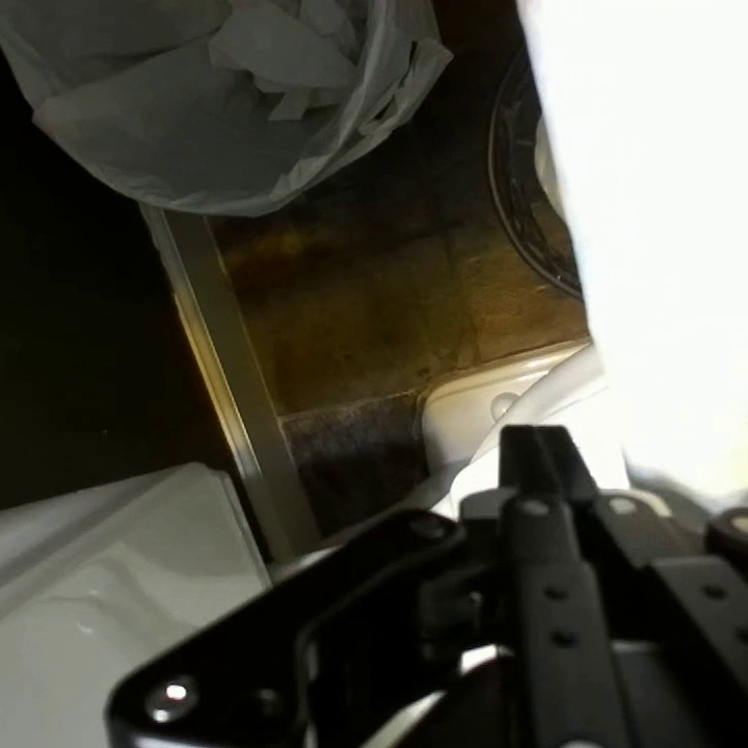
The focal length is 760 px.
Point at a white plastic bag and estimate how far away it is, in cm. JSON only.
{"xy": [169, 86], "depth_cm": 60.7}
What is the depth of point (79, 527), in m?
0.360
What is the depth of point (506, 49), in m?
0.697
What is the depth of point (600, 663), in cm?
8.3
